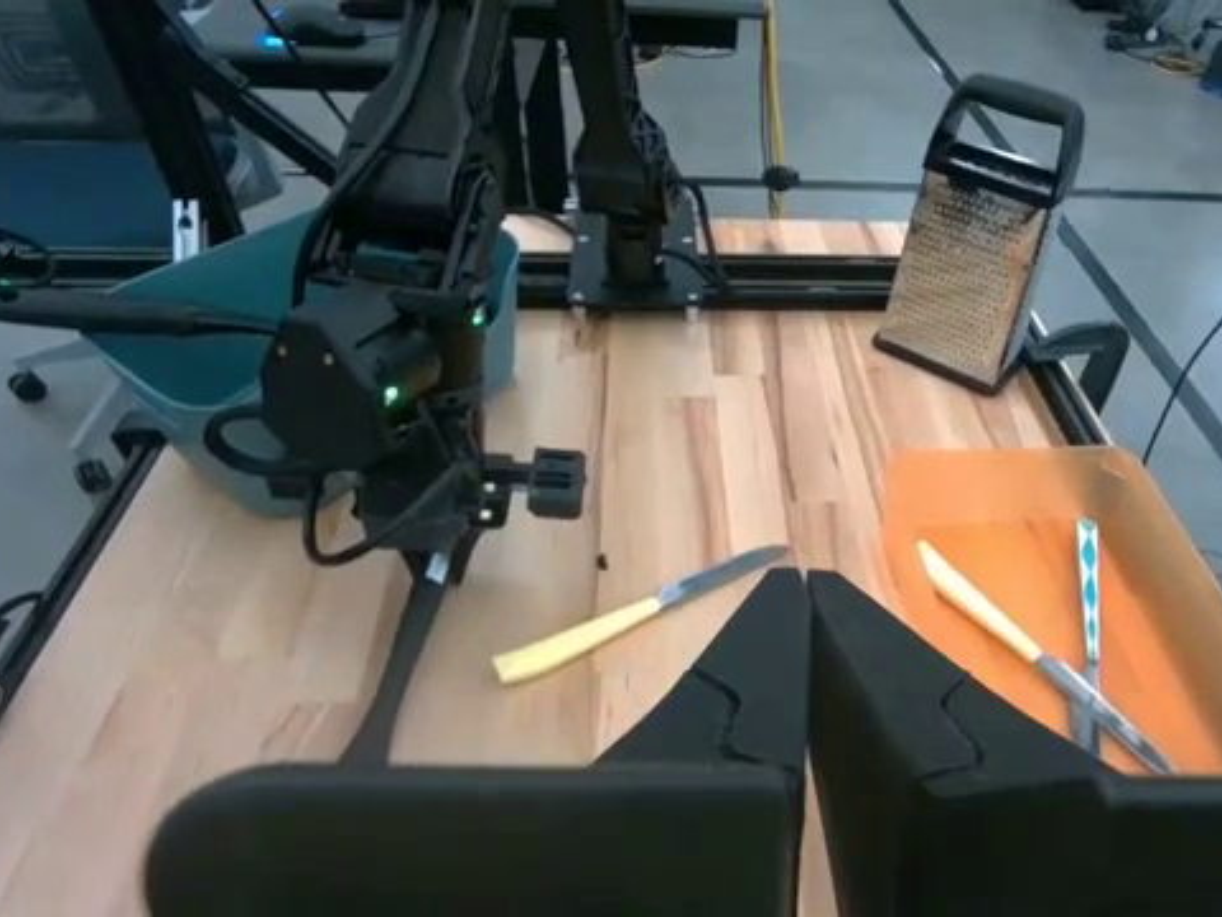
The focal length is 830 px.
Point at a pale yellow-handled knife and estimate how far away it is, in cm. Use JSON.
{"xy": [530, 661], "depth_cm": 50.5}
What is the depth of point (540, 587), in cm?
55.7
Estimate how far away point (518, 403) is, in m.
0.690
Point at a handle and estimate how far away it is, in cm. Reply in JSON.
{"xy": [1011, 98], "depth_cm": 61.8}
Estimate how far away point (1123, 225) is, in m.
2.883
